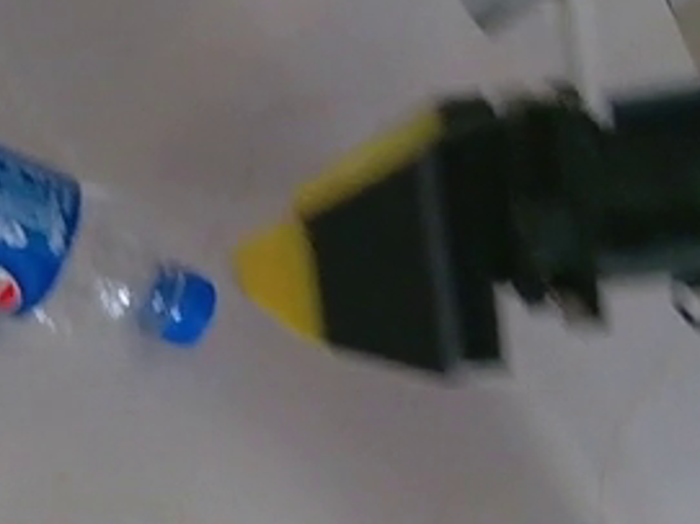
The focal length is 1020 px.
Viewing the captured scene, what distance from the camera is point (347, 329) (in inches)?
10.19

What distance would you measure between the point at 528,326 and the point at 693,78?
375mm

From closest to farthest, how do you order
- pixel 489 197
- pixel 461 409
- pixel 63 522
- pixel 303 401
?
pixel 489 197 < pixel 63 522 < pixel 303 401 < pixel 461 409

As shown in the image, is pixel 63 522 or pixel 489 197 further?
pixel 63 522

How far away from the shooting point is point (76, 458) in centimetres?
37.5

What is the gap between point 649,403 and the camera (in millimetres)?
618

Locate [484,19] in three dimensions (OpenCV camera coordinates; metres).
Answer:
(0.036, -0.066, 0.284)

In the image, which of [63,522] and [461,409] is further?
[461,409]

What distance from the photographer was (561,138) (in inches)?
10.15

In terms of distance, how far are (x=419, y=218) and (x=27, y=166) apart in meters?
0.17

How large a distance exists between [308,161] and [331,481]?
6.74 inches

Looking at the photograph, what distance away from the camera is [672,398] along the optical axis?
0.64 meters

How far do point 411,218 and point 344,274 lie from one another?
2.2 cm

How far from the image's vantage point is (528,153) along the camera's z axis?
0.861 ft

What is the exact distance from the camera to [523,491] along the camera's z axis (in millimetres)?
518

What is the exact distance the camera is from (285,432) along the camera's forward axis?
0.44 m

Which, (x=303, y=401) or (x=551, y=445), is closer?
(x=303, y=401)

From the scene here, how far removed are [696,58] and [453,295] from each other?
78.0 centimetres

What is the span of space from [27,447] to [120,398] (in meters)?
0.05

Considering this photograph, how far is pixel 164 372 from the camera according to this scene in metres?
0.42

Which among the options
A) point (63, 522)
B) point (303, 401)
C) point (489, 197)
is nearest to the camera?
point (489, 197)

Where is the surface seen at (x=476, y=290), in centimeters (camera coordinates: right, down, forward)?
(3.1, 0.7, 25.5)

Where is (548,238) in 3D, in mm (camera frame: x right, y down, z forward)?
(49, -6, 261)
